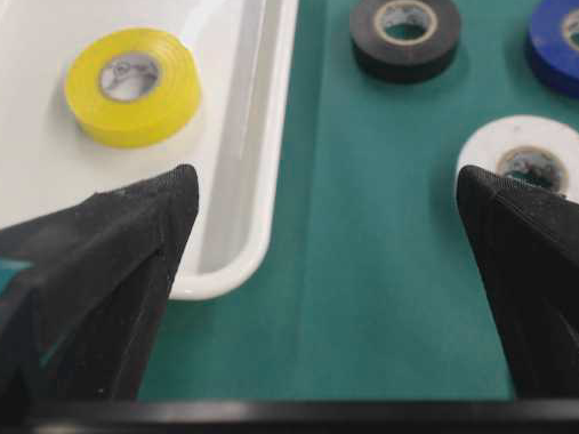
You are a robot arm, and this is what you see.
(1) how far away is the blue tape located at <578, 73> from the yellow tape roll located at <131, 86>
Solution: approx. 10.2 in
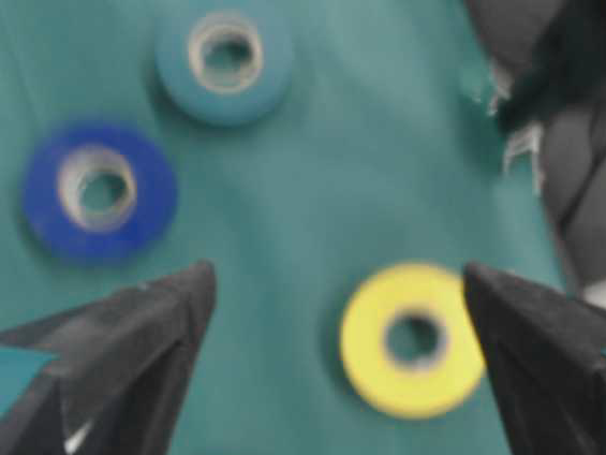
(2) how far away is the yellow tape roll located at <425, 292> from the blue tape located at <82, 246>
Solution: approx. 7.0 in
